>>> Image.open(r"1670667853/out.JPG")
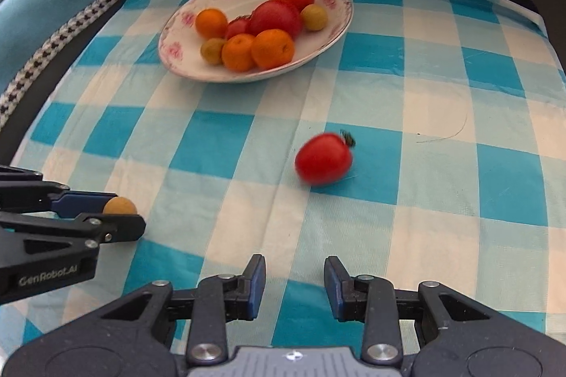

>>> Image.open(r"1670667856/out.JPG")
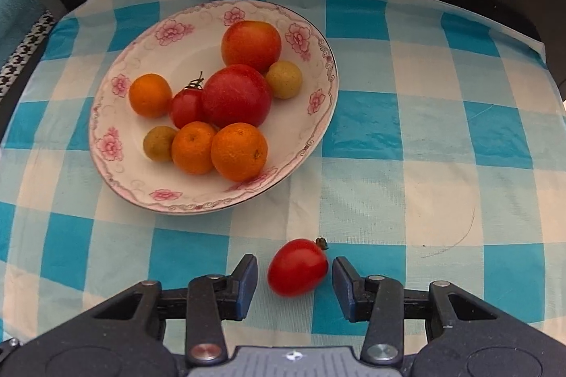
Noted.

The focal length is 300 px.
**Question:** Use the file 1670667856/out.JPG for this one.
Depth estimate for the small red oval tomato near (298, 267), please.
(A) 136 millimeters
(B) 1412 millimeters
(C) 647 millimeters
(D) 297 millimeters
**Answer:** A

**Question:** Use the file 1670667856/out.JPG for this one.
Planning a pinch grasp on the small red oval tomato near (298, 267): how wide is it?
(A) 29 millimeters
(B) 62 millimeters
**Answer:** A

